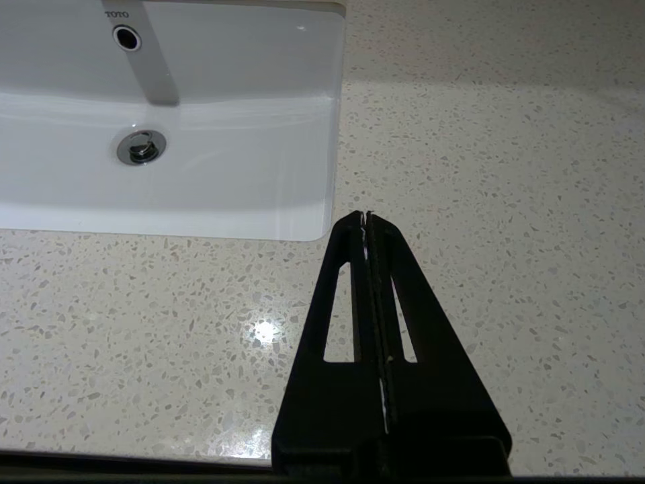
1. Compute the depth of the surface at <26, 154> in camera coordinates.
Approximately 42.9cm.
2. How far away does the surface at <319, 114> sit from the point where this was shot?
Approximately 44.1cm.
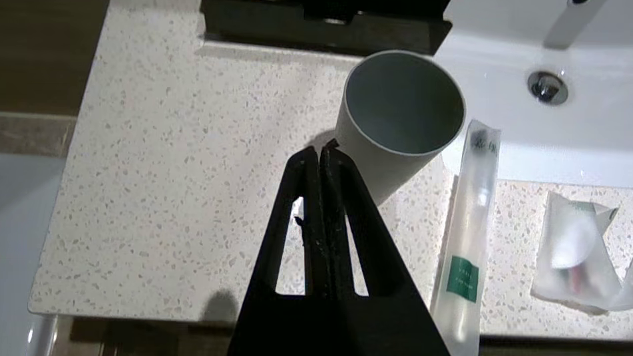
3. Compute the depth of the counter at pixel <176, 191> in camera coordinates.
Approximately 34.2cm.
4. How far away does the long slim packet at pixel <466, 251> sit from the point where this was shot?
Approximately 34.2cm.
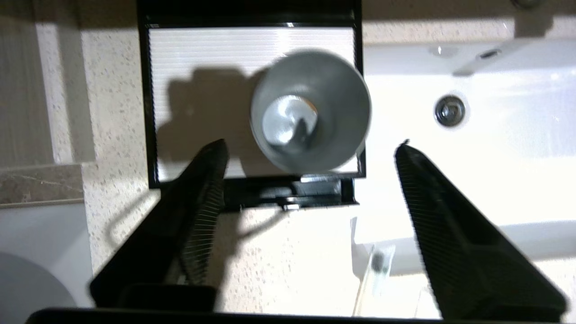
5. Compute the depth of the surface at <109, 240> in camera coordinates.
Approximately 34.5cm.
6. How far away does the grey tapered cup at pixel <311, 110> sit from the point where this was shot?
Approximately 31.5cm.
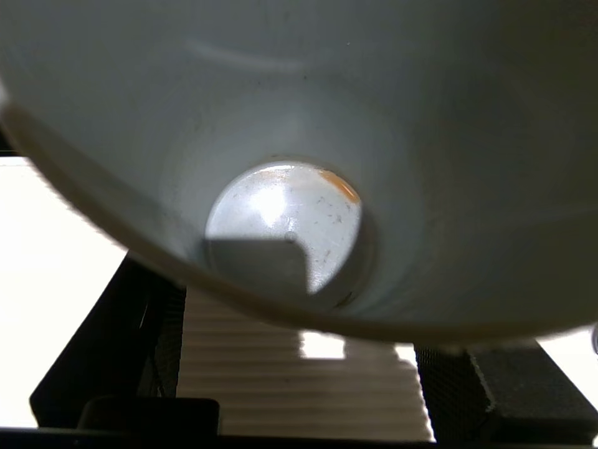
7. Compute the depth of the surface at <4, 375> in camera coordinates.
Approximately 13.6cm.
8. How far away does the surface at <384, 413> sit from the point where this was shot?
Approximately 15.7cm.
